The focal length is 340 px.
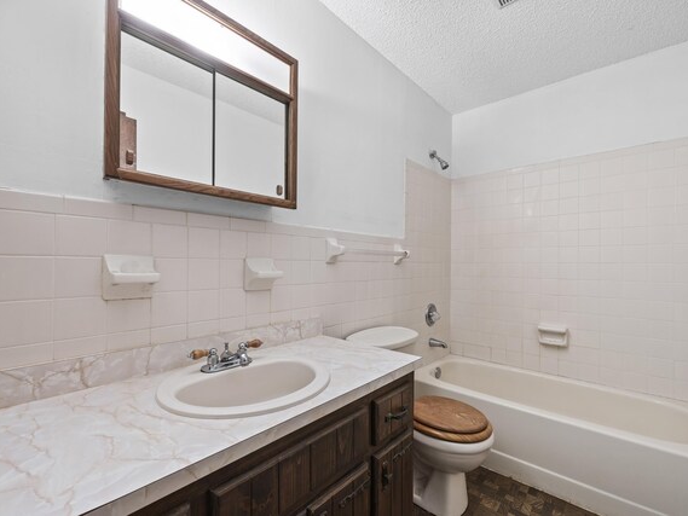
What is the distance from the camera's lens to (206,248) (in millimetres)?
1181

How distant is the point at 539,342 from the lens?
2314mm

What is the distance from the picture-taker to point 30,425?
712 millimetres

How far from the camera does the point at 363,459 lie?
3.43ft

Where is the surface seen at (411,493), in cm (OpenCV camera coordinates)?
(26, 90, 129)

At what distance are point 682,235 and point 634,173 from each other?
1.43ft

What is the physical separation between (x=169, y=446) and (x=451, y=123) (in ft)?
9.36

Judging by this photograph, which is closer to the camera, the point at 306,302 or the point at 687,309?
the point at 306,302

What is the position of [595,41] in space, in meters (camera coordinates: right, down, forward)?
(1.40, -1.21, 1.87)

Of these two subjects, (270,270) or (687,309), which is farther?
(687,309)

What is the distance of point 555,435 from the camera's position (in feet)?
5.56

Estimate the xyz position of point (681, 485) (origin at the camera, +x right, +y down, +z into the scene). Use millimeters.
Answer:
(1415, 954, 1406)

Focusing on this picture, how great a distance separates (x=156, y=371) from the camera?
1.04 metres

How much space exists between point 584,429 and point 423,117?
209 cm

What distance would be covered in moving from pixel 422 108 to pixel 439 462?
2192 mm

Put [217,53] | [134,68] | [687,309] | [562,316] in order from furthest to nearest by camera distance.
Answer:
[562,316]
[687,309]
[217,53]
[134,68]

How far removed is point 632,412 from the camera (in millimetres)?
1946

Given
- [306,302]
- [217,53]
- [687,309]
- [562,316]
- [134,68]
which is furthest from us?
[562,316]

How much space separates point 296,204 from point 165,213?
1.80 ft

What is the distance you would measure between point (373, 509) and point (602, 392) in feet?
5.80

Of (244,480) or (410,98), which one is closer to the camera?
(244,480)

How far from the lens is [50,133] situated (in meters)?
0.88

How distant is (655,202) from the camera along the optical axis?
77.3 inches
